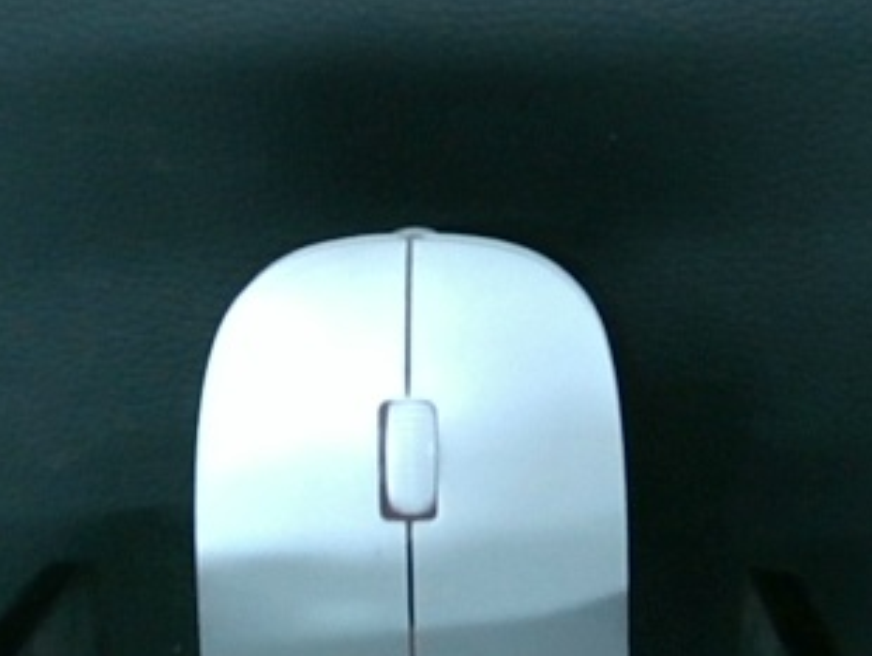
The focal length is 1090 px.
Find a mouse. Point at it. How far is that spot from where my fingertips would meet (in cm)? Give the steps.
Where the fingertips would meet: pixel (424, 593), depth ≈ 16.4 cm
Mouse: pixel (412, 471), depth ≈ 14.5 cm
Ahead = object depth − fingertip depth = 14.5 − 16.4 = -1.9 cm
Right of the fingertips ≈ 0.0 cm
Down from the fingertips ≈ -2.4 cm
Straight-line distance = √(ahead² + right² + down²) = √((-1.9)² + 0.0² + (-2.4)²) = 3.1 cm
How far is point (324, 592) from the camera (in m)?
0.14
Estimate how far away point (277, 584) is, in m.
0.14
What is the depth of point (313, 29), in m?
0.15
